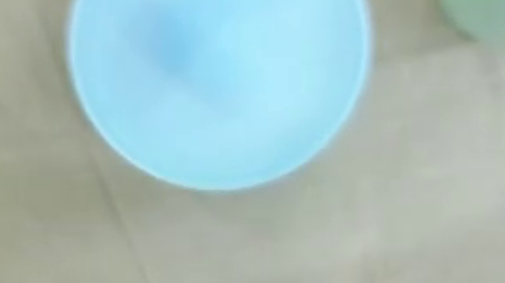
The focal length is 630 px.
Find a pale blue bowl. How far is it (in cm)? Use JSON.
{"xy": [218, 40], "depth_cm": 26.3}
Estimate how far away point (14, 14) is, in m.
0.264
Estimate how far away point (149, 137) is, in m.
0.261
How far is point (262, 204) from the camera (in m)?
0.315
